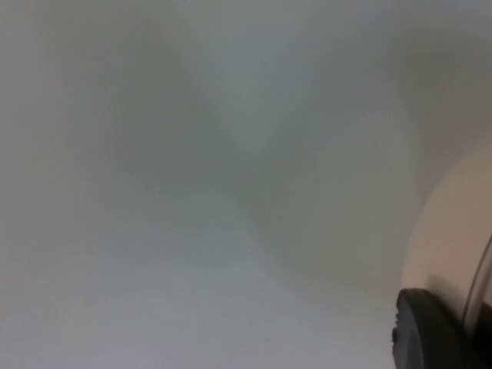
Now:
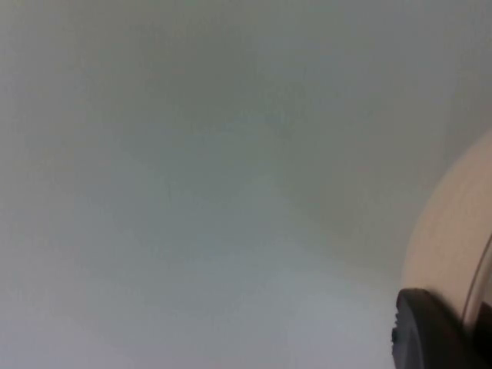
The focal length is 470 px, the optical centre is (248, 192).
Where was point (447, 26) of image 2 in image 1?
out of view
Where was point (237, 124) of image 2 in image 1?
[160, 161]
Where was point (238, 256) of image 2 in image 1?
[215, 281]
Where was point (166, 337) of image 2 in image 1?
out of view
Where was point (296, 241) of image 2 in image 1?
[262, 246]
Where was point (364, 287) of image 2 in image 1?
[344, 261]
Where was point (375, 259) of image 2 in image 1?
[342, 232]
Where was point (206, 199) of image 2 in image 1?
[163, 241]
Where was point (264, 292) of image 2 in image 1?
[253, 304]
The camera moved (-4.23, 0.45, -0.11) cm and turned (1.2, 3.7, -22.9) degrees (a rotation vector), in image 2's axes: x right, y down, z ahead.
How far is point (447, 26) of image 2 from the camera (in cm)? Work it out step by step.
In image 1: out of view, so can't triangulate
Depth by eye ~ 21.4 cm
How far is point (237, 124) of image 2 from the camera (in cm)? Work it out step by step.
In image 1: (160, 161)
Lens distortion: small
Corrected for the turn = (160, 161) rotated by (-1.2, -3.7, 22.9) degrees = (147, 132)
Parallax in x = 147 - 237 = -90 px
Pixels from centre = 147 - 248 = -101 px
Depth = (focal length * move right - pixels from centre * move ahead) / parallax = (470 * (-4.23) - (-101) * (-0.11)) / (-90) = (-1988.1 - 11.11) / (-90) = -1999.21 / (-90) = 22.2 cm
